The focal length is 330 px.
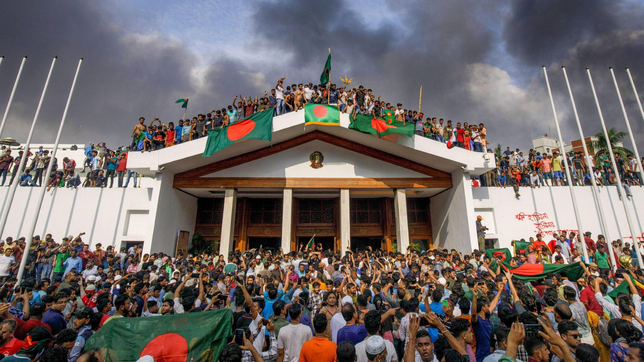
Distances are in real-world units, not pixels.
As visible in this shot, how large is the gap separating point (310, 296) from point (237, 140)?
7.59 metres

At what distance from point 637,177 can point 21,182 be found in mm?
25772

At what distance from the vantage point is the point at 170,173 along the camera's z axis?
13055mm

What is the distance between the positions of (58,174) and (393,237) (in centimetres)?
1404

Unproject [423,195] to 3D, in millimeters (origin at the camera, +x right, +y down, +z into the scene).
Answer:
(4685, 683, 15500)

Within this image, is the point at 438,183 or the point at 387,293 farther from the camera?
the point at 438,183

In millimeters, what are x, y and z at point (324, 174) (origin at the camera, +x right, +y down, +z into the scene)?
(116, -247, 13406)

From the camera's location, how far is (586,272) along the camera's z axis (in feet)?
22.1

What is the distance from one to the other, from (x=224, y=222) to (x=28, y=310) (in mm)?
8351

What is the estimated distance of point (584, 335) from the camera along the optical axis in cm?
389

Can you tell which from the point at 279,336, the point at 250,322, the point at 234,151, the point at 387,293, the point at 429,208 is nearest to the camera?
the point at 279,336

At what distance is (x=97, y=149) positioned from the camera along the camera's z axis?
1445cm

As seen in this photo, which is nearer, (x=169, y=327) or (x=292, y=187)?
(x=169, y=327)

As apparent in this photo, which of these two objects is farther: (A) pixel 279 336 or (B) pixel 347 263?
(B) pixel 347 263

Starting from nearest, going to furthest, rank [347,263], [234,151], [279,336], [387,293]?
[279,336], [387,293], [347,263], [234,151]

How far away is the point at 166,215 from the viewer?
41.6 feet

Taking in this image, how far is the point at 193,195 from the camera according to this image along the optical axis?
14.9 m

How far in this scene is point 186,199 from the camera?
14398 mm

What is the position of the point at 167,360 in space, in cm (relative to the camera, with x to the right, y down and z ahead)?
(-176, 204, 379)

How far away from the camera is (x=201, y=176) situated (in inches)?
525

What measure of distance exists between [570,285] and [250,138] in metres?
9.85

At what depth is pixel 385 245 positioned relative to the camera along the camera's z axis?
1499cm

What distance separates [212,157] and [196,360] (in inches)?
393
